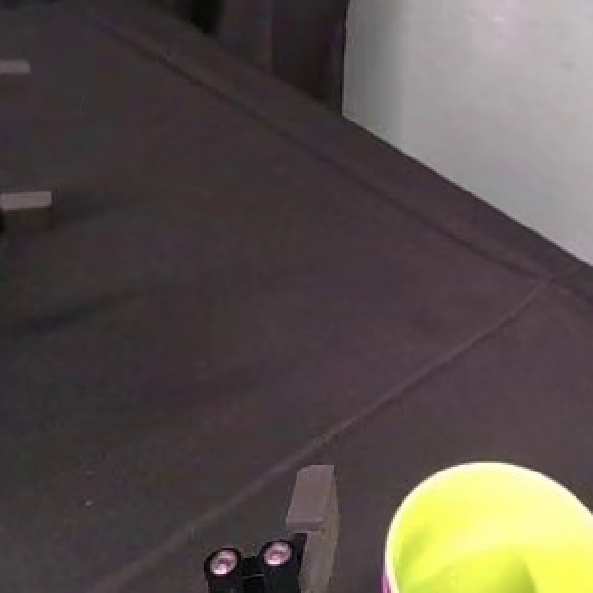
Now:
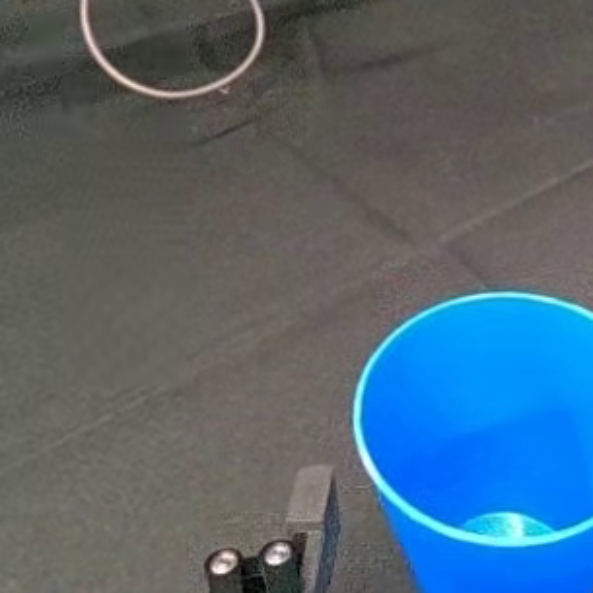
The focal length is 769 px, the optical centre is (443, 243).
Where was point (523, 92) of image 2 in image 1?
[205, 371]
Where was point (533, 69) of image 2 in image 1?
[224, 333]
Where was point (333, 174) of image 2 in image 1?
out of view
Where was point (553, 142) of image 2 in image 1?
[220, 452]
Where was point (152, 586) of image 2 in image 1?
out of view
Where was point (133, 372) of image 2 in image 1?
out of view
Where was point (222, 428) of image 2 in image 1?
out of view
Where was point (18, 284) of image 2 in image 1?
out of view
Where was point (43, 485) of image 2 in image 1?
out of view
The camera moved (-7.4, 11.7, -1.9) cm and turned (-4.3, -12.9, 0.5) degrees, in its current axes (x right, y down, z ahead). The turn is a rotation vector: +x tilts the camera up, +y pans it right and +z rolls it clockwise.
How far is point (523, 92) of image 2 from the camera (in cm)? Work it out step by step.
Same point in image 1: (205, 371)
Lens distortion: small
Corrected for the turn = (205, 371) rotated by (4.3, 12.9, -0.5) degrees = (387, 309)
Disparity in y = 309 - 92 = 217 px
Pixels from centre = 309 - 243 = 66 px
Depth = (focal length * move down - pixels from centre * move ahead) / disparity = (769 * 11.7 - 66 * (-1.9)) / 217 = (8997.3 - (-125.4)) / 217 = 9122.7 / 217 = 42.0 cm
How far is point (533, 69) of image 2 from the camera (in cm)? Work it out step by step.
Same point in image 1: (224, 333)
Lens distortion: small
Corrected for the turn = (224, 333) rotated by (4.3, 12.9, -0.5) degrees = (404, 274)
Disparity in y = 274 - 69 = 205 px
Pixels from centre = 274 - 243 = 31 px
Depth = (focal length * move down - pixels from centre * move ahead) / disparity = (769 * 11.7 - 31 * (-1.9)) / 205 = (8997.3 - (-58.9)) / 205 = 9056.2 / 205 = 44.2 cm
